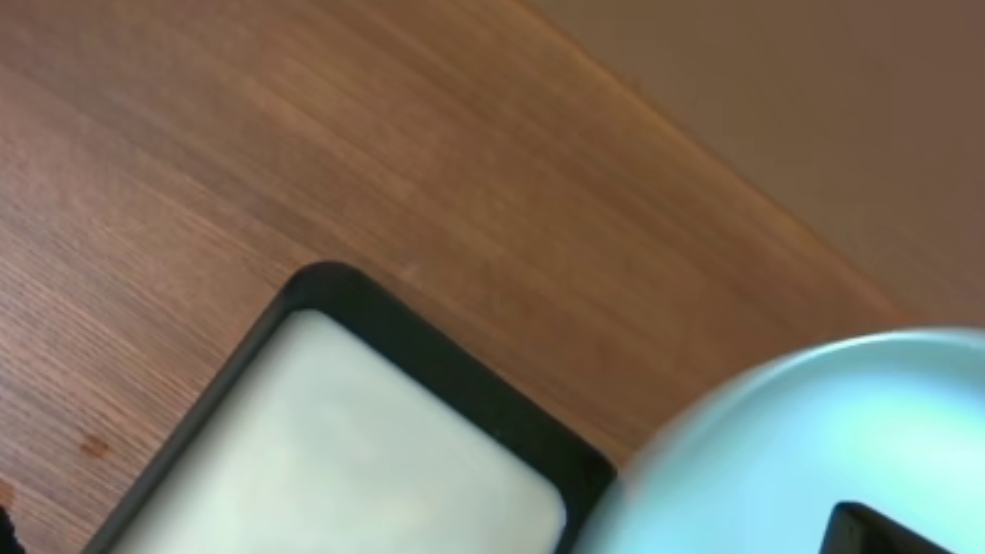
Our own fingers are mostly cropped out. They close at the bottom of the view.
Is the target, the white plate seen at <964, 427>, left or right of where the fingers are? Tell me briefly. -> Right!
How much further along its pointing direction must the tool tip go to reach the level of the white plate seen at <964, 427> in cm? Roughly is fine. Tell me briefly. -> It's 10 cm.
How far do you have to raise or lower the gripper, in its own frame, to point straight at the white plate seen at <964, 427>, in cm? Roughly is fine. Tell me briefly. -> It's 6 cm down.
